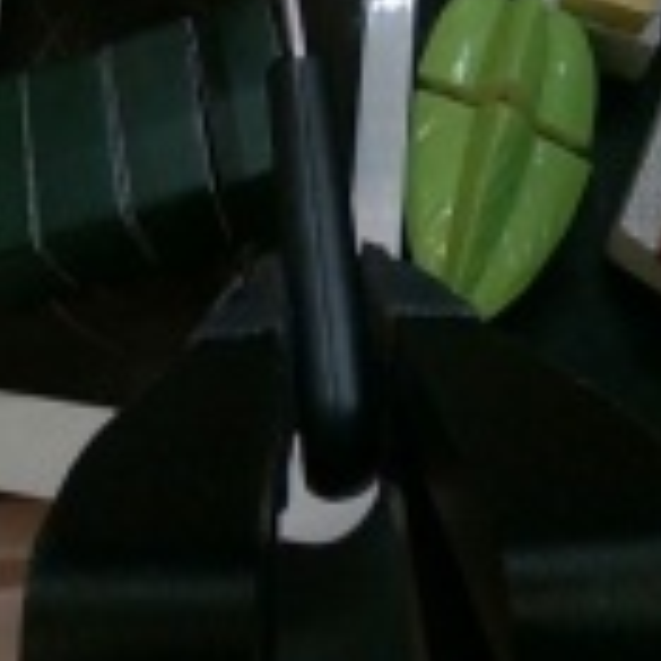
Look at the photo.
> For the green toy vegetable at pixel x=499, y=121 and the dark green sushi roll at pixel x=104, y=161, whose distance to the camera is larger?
The green toy vegetable.
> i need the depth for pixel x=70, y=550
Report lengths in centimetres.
7.5 cm.
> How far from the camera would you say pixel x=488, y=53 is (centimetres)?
25.6 cm.
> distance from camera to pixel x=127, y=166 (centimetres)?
20.9 cm.
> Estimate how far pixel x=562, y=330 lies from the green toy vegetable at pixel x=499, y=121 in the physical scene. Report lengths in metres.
0.054 m.
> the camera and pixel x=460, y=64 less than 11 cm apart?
No.
